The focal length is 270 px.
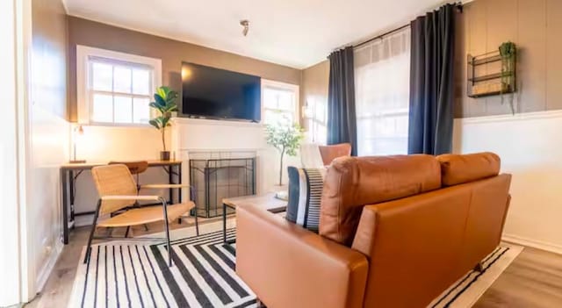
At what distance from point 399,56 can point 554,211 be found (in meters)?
2.29

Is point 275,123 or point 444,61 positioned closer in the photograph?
point 444,61

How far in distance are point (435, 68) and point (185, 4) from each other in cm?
287

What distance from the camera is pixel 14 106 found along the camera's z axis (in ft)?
5.17

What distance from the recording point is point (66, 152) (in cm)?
301

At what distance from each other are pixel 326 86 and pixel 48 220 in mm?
4092

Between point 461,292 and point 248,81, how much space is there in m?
3.78

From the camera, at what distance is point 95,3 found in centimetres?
293

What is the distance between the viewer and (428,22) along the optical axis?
3096mm

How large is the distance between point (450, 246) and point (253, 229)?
103 centimetres

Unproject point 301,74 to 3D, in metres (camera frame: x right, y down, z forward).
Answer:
(0.40, -1.56, 5.26)

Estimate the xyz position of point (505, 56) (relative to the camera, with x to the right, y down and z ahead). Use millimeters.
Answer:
(2121, -921, 2549)

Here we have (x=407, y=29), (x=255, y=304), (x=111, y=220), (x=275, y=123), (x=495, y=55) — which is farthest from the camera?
(x=275, y=123)

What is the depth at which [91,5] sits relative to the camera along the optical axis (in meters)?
2.98

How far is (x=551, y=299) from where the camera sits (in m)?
1.64

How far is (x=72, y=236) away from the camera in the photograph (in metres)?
2.81

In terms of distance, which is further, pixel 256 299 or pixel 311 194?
pixel 256 299

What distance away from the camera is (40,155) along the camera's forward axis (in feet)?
6.32

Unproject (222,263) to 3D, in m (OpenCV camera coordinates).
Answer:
(-0.45, 0.85, 2.09)

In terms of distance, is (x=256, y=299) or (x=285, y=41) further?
(x=285, y=41)

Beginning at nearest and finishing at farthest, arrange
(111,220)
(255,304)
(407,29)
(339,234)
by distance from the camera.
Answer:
1. (339,234)
2. (255,304)
3. (111,220)
4. (407,29)

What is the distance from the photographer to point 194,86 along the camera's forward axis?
3820 mm

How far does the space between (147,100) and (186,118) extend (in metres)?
0.56
